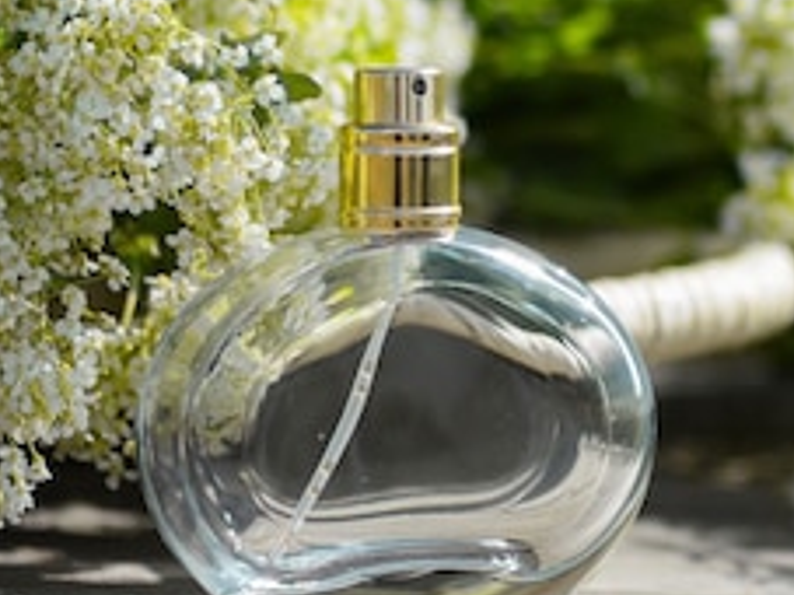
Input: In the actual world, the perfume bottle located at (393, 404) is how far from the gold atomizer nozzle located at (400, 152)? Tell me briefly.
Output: Approximately 3.7 centimeters.
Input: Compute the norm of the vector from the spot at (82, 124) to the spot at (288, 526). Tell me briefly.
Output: About 6.8 centimeters.
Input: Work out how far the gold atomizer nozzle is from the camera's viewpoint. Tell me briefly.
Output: Around 56.0 centimeters.
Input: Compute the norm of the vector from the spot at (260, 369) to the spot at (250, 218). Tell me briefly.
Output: Roughly 4.3 centimeters.
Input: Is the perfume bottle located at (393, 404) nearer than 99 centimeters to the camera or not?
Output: Yes.
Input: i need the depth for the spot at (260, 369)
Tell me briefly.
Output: About 56.0 centimeters from the camera.
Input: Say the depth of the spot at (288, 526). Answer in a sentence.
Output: It's 56.1 centimeters away.
